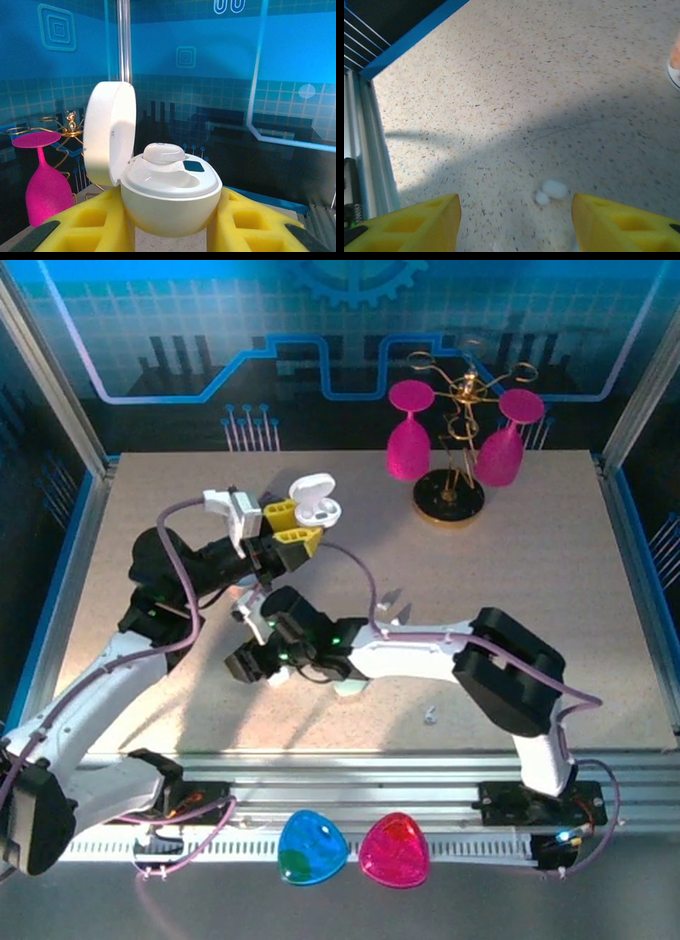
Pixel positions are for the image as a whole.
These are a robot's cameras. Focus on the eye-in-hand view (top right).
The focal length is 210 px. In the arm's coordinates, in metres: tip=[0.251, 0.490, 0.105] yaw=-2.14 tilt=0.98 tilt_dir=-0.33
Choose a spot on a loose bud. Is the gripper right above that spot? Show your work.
Loose bud: at (551, 192)
Spot straight below the gripper: (552, 217)
Offset right in the image ~ 0.002 m
Offset up in the image ~ 0.019 m
Image right, in the arm's axes = (cos(yaw), sin(yaw)) = (cos(-2.14), sin(-2.14)) = (-0.539, -0.842)
Image up, in the arm's axes = (-sin(yaw), cos(yaw)) = (0.842, -0.539)
Move = offset right * image right + offset up * image up = 0.002 * (-0.539, -0.842) + 0.019 * (0.842, -0.539) = (0.015, -0.012) m
Goal = tip + move = (0.251, 0.490) + (0.015, -0.012) = (0.266, 0.478) m
Length of the move = sqrt(0.015**2 + (-0.012)**2) = 0.019 m
Lined up (within 0.02 m)? 0.019 < 0.02, so yes
